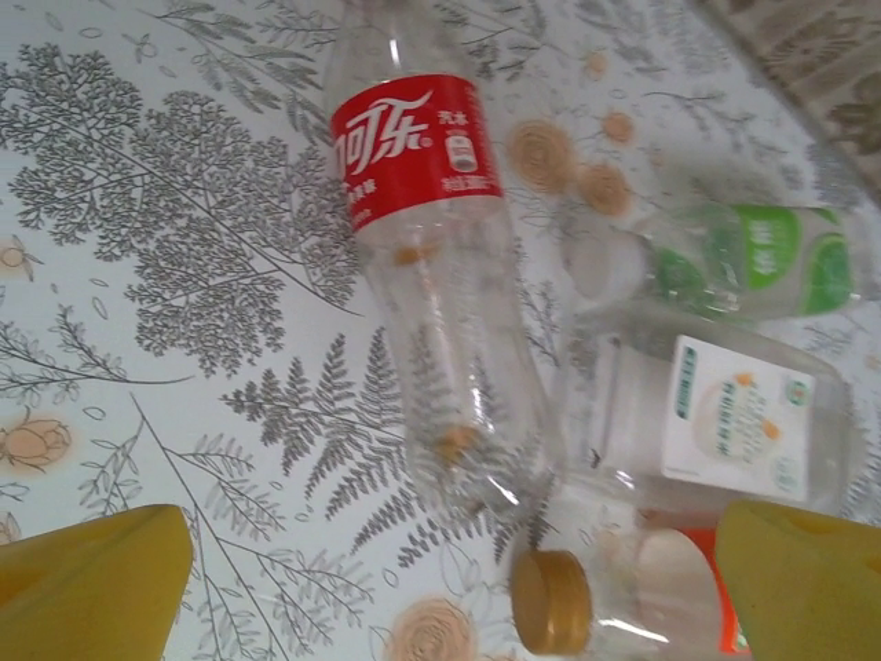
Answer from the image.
**Would the green-label bottle near (x=750, y=262) mostly fit inside a crop of the image's left half?**
no

**If the aim is to nudge the white-label bottle near (x=723, y=413) so it ends up further from the red label near (x=420, y=149), should the gripper contact the white-label bottle near (x=723, y=413) on its right or left side from the camera's perspective?**
left

**Suppose the green-label bottle near (x=750, y=262) stays put and the gold cap near (x=551, y=602) gets nudged toward it. Seen from the camera, does the gold cap near (x=551, y=602) slide left or right?**
right

**Panning which way, left or right, would be a mistake if you want the white-label bottle near (x=723, y=413) centred in the shot?**
left

